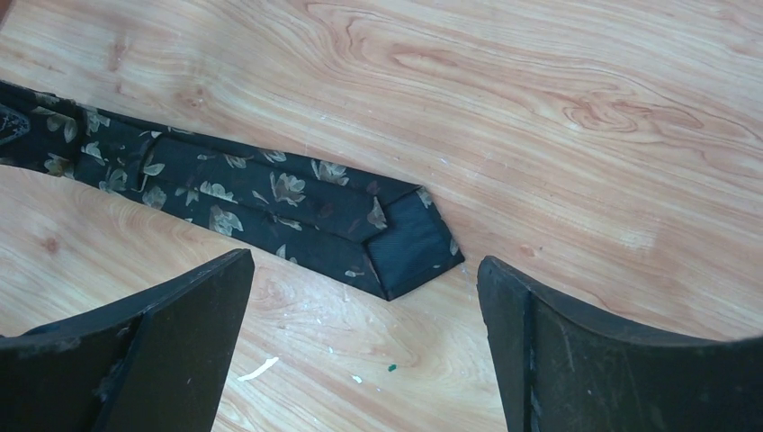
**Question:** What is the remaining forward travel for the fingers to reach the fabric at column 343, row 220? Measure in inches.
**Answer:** 3.2

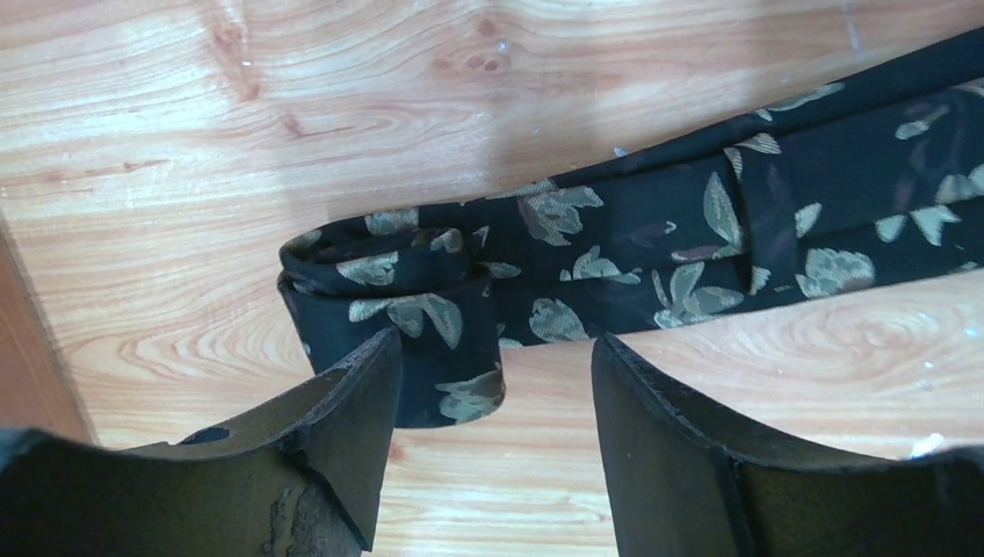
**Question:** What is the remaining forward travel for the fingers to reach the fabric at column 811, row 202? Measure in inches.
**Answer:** 1.2

